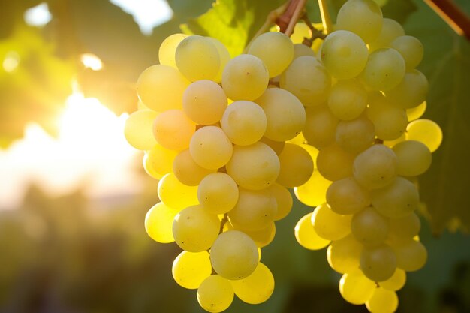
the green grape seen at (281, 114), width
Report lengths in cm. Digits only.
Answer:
1.9
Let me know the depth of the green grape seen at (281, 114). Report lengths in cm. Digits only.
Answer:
30.7
